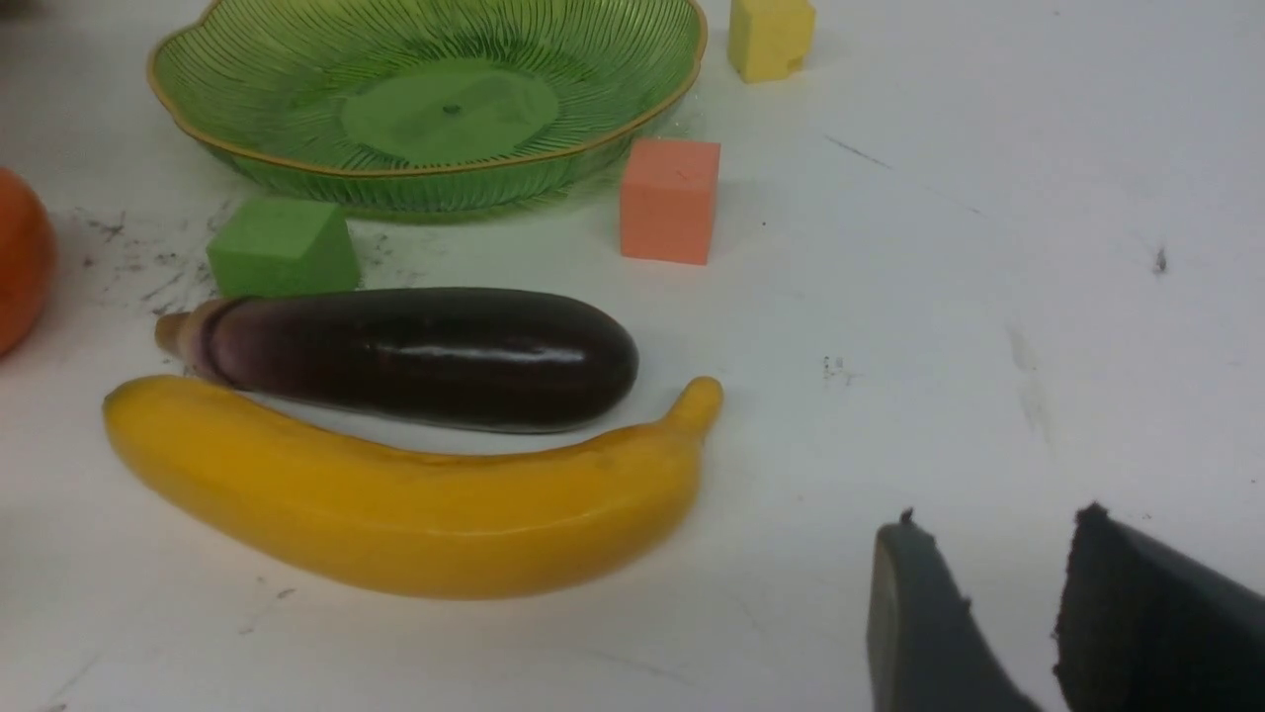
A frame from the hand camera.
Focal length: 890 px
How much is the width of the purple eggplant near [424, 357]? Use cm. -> 4.1
